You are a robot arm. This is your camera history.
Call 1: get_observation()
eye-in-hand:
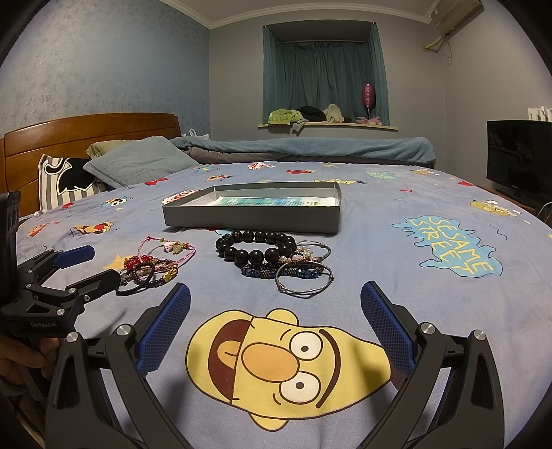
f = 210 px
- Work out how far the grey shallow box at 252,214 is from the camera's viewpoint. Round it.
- around 29 centimeters
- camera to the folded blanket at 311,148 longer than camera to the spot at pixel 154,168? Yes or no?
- yes
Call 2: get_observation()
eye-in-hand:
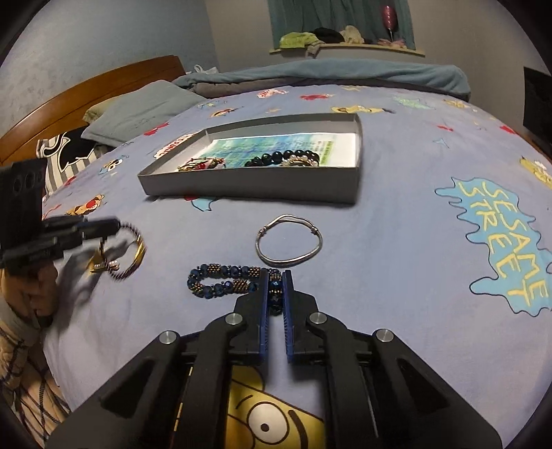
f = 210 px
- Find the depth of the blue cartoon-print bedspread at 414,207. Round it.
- around 15 centimeters
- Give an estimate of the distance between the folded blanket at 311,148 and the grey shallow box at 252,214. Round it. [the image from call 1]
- around 106 centimeters
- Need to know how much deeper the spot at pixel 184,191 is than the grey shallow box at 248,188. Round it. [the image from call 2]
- around 4 centimeters
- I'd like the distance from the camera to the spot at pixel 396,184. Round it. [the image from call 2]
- around 18 centimeters
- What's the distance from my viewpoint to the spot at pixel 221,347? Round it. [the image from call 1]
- around 12 centimeters
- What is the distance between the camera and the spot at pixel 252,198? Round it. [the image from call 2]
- around 21 centimeters
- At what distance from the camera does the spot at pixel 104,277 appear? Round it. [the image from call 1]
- around 13 centimeters
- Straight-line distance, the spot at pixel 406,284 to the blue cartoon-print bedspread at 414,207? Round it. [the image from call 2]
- around 8 centimeters
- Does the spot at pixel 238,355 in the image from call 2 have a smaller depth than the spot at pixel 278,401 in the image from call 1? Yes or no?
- yes
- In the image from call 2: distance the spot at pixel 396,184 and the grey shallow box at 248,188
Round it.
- around 14 centimeters
